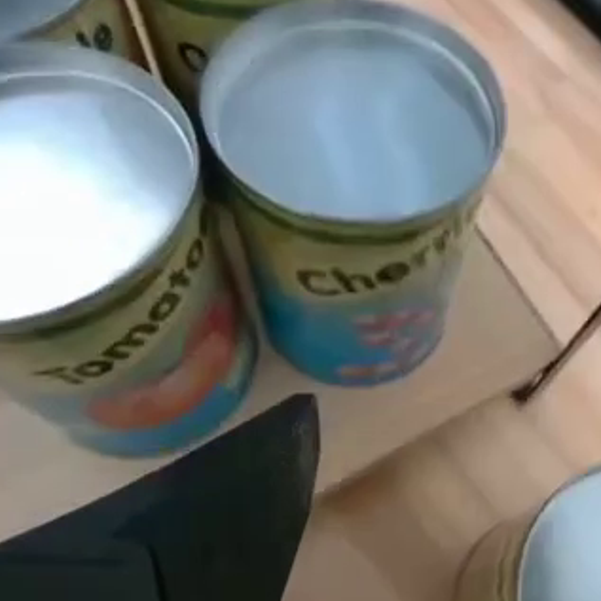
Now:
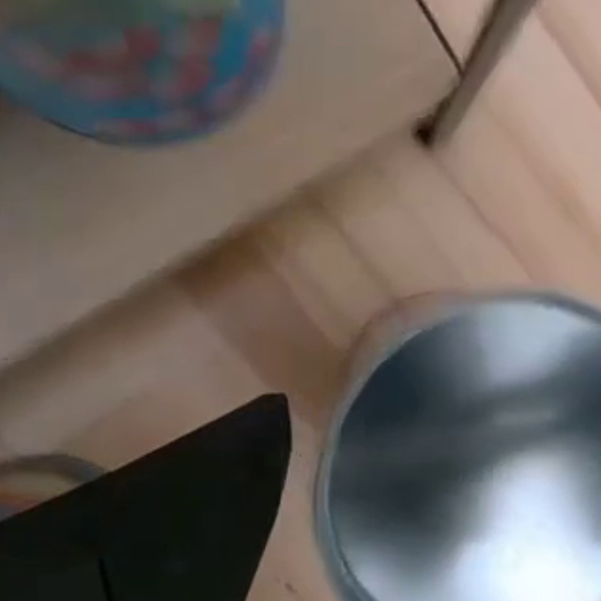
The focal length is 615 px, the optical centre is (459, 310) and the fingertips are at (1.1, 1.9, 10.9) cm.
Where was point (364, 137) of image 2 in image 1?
[493, 388]
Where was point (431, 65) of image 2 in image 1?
[532, 345]
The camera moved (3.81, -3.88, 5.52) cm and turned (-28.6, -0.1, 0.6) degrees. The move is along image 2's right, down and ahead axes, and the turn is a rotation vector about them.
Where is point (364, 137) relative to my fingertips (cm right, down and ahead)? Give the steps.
In image 1: (493, 388)
Lens distortion: small
Without the rotation = (493, 388) rotated by (28.6, 0.1, -0.6) degrees = (496, 69)
Parallax in x = 496 - 364 = 132 px
Pixels from centre = 496 - 459 = 37 px
Depth = (focal length * move right - pixels from centre * move ahead) / parallax = (615 * 3.81 - 37 * 5.52) / 132 = (2343.15 - 204.24) / 132 = 2138.91 / 132 = 16.2 cm
Right of the camera = (x - centre x) * depth / focal length = (364 - 459) * 16.2 / 615 = -2.5 cm
Down from the camera = (y - centre y) * depth / focal length = (137 - 310) * 16.2 / 615 = -4.6 cm
From the fingertips = (right, down, depth) - fingertips = (-2.5, -4.6, 16.2) - (1.1, 1.9, 10.9) = (-3.6, -6.5, 5.3) cm
Is that point where the fingertips would close? no
